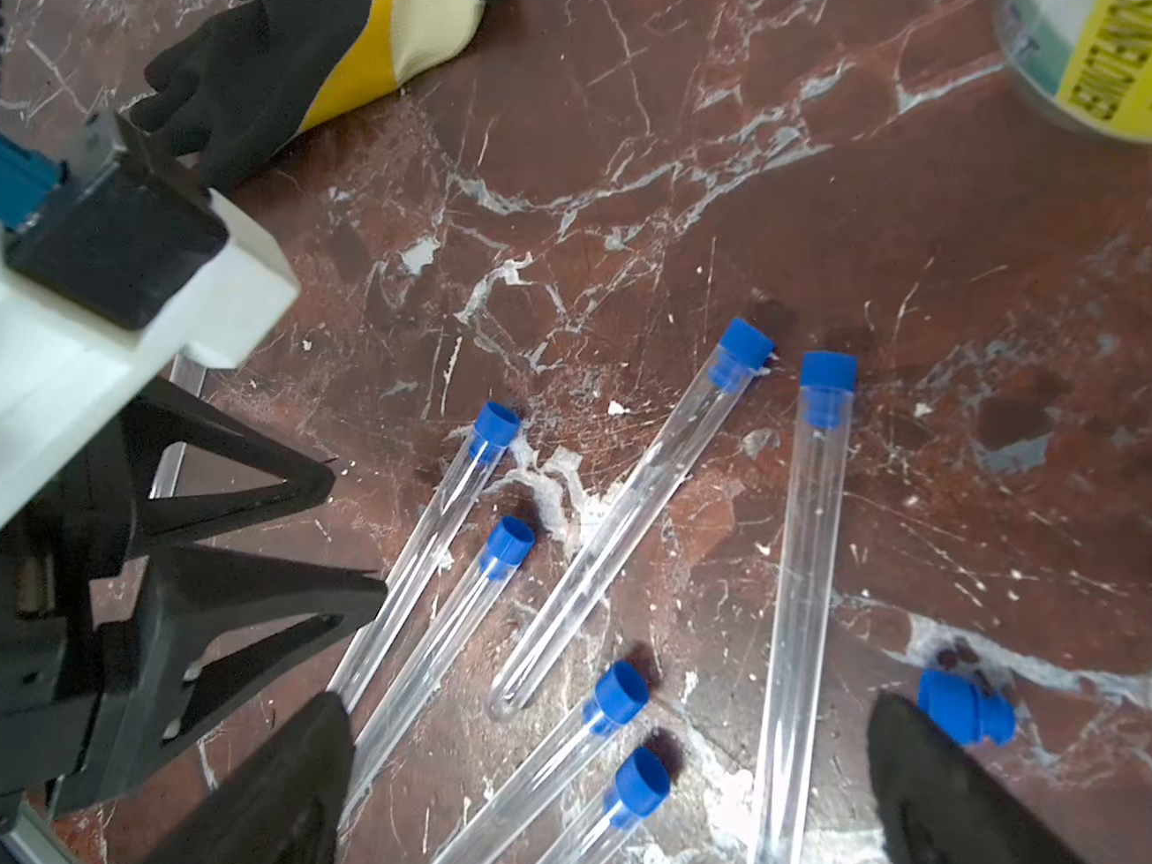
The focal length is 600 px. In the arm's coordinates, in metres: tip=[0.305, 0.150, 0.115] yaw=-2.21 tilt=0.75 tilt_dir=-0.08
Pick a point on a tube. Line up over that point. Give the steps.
Tube: pixel (738, 358)
Where the gripper would land: (757, 598)
Gap right in the image ~ 0.000 m
Gap up in the image ~ 0.071 m
Image right, in the arm's axes = (cos(yaw), sin(yaw)) = (cos(-2.21), sin(-2.21)) = (-0.597, -0.803)
Image up, in the arm's axes = (-sin(yaw), cos(yaw)) = (0.803, -0.597)
Move = gap right * image right + gap up * image up = 0.000 * (-0.597, -0.803) + 0.071 * (0.803, -0.597) = (0.057, -0.042) m
New position = tip + move = (0.305, 0.150) + (0.057, -0.042) = (0.362, 0.108) m
Length of the move = sqrt(0.057**2 + (-0.042)**2) = 0.071 m
Lined up already (within 0.02 m)? 0.071 >= 0.02, so no
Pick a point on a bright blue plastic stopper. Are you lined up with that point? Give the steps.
Bright blue plastic stopper: pixel (973, 715)
Where the gripper would land: (757, 598)
Gap right in the image ~ 0.057 m
Gap up in the image ~ -0.020 m
Image right, in the arm's axes = (cos(yaw), sin(yaw)) = (cos(-2.21), sin(-2.21)) = (-0.597, -0.803)
Image up, in the arm's axes = (-sin(yaw), cos(yaw)) = (0.803, -0.597)
Move = gap right * image right + gap up * image up = 0.057 * (-0.597, -0.803) + (-0.020) * (0.803, -0.597) = (-0.050, -0.034) m
New position = tip + move = (0.305, 0.150) + (-0.050, -0.034) = (0.255, 0.116) m
Length of the move = sqrt((-0.050)**2 + (-0.034)**2) = 0.060 m
Lined up (within 0.02 m)? 0.060 >= 0.02, so no
